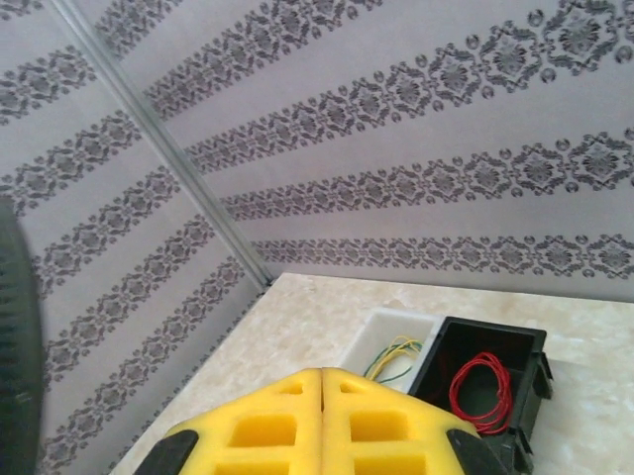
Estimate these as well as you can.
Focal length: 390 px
Estimate how far from the lens pixel (x=585, y=222) is. (in inches)
18.0 inches.

Estimate how far from the lens pixel (x=348, y=407) is. (in inches)
2.8 inches.

Estimate how far from the lens pixel (x=438, y=349) is. (in inches)
18.9 inches.

Estimate how far from the lens pixel (x=129, y=167) is. (in inches)
31.8 inches.

